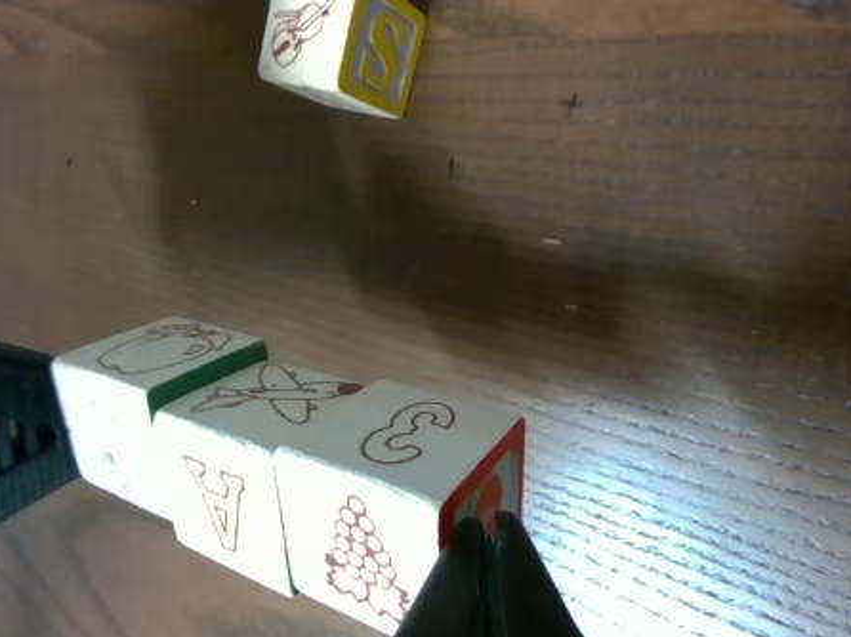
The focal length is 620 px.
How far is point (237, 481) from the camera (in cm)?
10.5
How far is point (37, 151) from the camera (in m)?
0.284
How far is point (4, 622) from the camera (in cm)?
31.5
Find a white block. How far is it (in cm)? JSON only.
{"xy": [407, 460], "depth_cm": 9.4}
